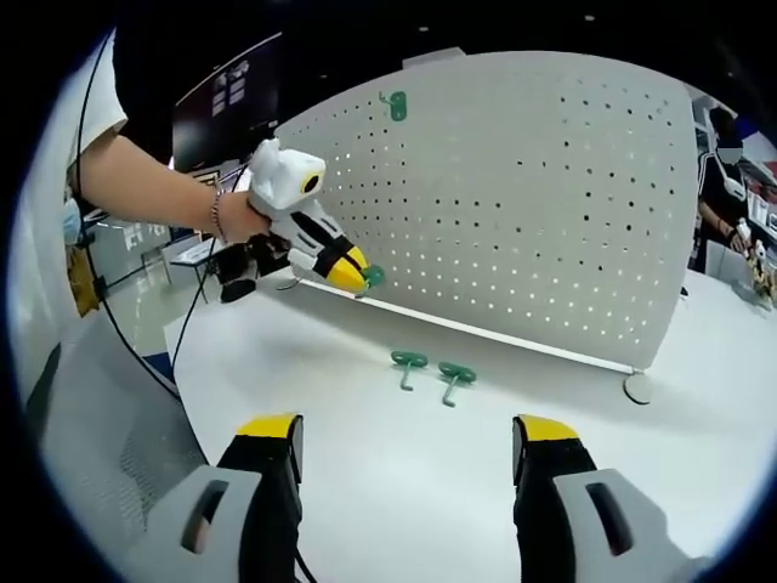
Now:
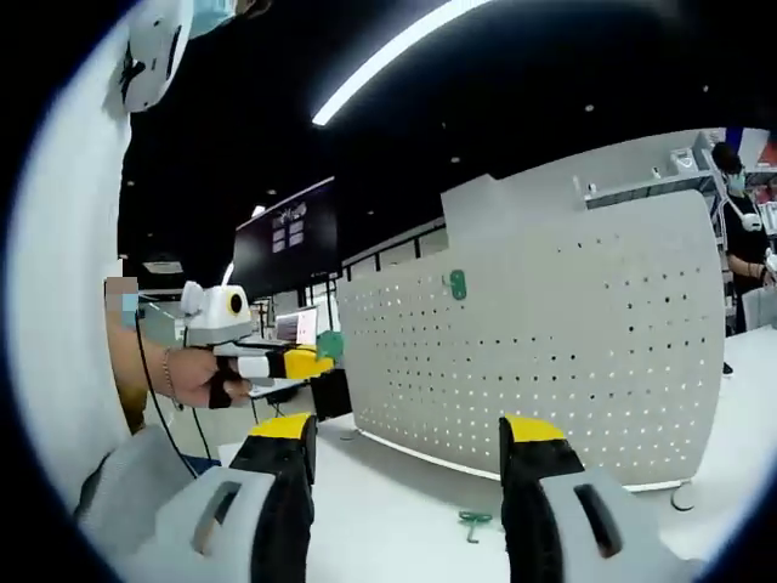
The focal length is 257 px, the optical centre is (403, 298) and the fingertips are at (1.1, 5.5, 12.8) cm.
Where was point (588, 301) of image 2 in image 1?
[543, 158]
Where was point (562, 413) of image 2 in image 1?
[504, 268]
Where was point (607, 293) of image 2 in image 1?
[565, 152]
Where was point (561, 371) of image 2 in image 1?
[505, 221]
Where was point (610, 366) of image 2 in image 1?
[560, 226]
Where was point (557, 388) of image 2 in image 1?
[499, 234]
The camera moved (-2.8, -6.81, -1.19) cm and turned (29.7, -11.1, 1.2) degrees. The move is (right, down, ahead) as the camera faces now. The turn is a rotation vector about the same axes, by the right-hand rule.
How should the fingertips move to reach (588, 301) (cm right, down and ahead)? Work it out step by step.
Match in image 1: (543, 158)
Lens distortion: too large to triangulate
Depth by eye ≈ 24.1 cm
Right of the camera ≈ 21.3 cm
Down from the camera ≈ 0.4 cm
Offset = (right, down, depth) − fingertips = (21.3, 0.4, 24.1) − (1.1, 5.5, 12.8) = (20.2, -5.1, 11.3) cm
Between the fingers? no
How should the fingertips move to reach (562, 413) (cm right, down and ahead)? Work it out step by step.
Match in image 1: (504, 268)
Lens distortion: too large to triangulate
Depth by eye ≈ 25.7 cm
Right of the camera ≈ 20.3 cm
Down from the camera ≈ 14.7 cm
Offset = (right, down, depth) − fingertips = (20.3, 14.7, 25.7) − (1.1, 5.5, 12.8) = (19.2, 9.2, 12.9) cm
Between the fingers? no
